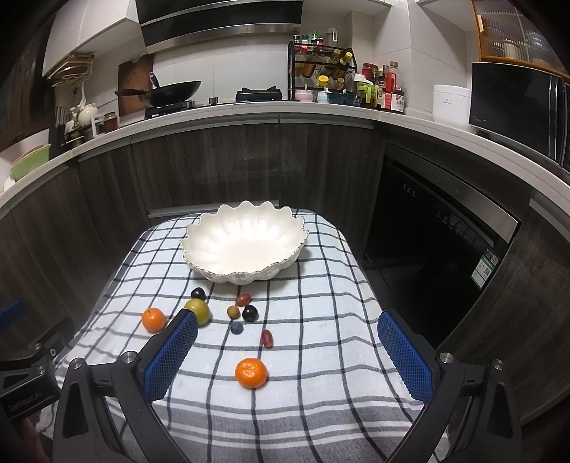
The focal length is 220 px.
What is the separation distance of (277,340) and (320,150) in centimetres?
67.4

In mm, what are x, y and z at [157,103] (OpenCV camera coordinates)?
(-613, -661, 729)

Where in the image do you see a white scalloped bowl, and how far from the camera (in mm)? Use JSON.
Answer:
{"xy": [246, 246], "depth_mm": 537}

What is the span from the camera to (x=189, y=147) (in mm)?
694

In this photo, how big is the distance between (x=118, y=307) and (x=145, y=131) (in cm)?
64.8

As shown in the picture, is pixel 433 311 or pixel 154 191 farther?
pixel 154 191

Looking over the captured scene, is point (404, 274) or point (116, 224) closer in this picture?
point (404, 274)

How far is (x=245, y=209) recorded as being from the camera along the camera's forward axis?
1.935ft

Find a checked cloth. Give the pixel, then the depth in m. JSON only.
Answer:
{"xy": [321, 321], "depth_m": 0.361}

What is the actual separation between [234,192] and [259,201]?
0.108 meters

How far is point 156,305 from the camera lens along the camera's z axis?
14.86 inches

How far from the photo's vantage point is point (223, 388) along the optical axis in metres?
0.256

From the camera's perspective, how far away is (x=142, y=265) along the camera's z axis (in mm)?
466

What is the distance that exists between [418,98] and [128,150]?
1.215 metres

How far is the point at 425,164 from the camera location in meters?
0.508

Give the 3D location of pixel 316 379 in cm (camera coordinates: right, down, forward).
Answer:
(3.9, 19.0, 26.7)

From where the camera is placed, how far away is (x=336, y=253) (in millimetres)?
515

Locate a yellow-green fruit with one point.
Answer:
[198, 311]

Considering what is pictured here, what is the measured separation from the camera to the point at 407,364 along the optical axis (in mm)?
73

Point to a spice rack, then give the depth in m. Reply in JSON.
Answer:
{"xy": [317, 69], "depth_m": 0.886}

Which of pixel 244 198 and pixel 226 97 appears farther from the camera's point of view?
pixel 226 97
